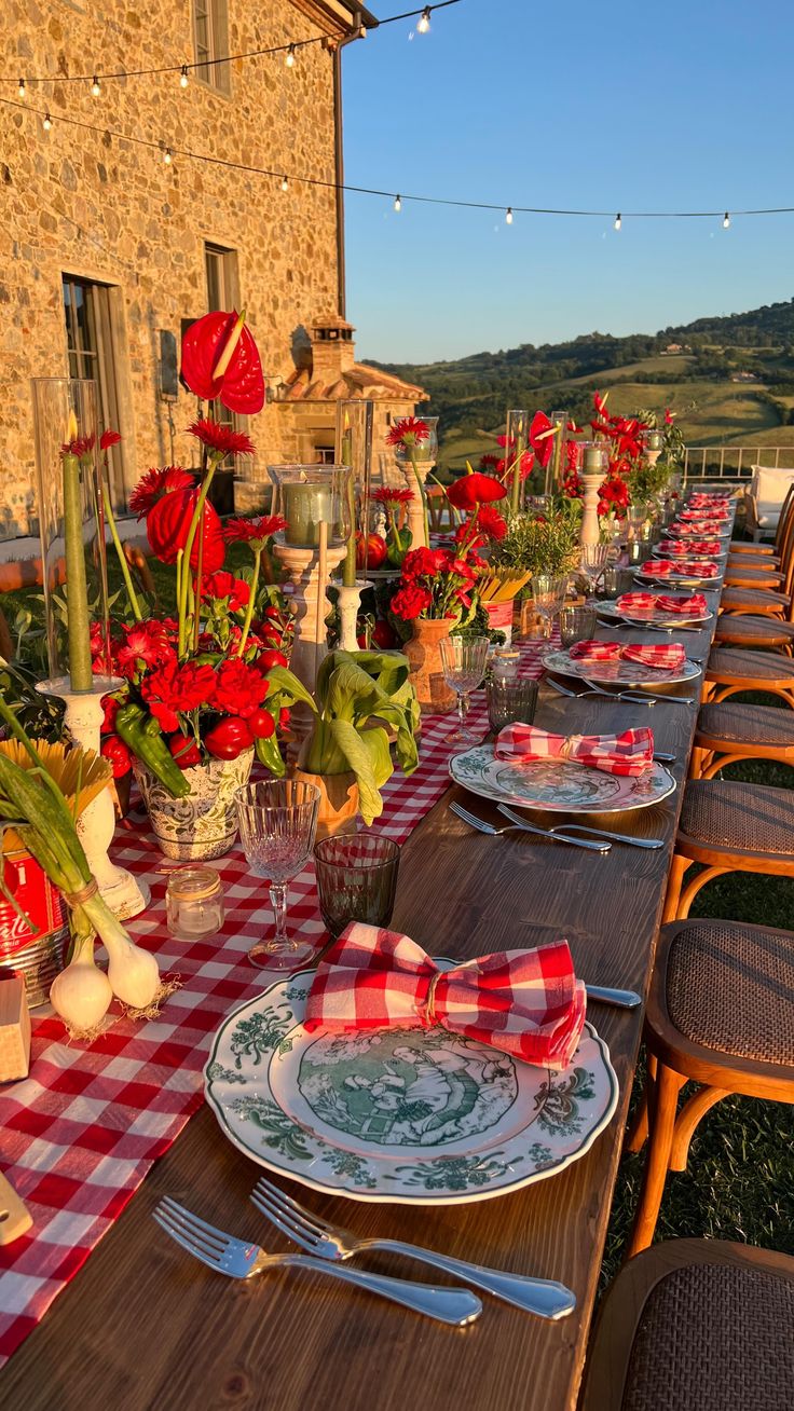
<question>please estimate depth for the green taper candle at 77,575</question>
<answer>1.084 metres</answer>
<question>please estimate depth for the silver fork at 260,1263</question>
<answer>0.720 metres</answer>
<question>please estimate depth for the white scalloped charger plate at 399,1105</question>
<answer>0.829 metres</answer>
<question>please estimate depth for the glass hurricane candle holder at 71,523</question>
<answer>1.093 metres</answer>
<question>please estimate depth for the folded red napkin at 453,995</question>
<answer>0.904 metres</answer>
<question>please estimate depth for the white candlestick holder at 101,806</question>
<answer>1.079 metres</answer>
